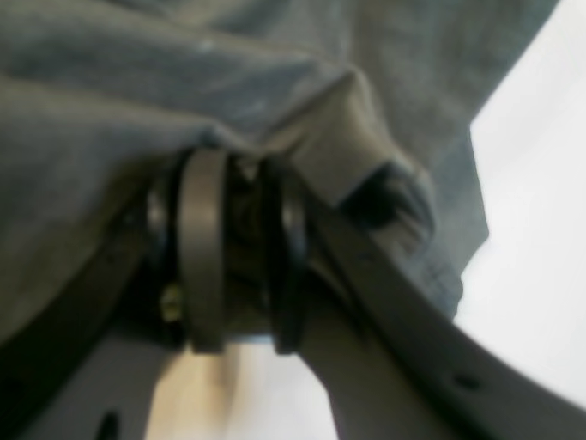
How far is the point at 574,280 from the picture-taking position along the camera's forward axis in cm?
16.7

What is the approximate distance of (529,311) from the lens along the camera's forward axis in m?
0.164

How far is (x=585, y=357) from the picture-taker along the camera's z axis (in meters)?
0.174

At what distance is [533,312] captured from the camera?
16.4 centimetres

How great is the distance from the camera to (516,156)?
15.4 cm

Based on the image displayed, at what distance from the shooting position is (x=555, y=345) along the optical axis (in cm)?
16.9
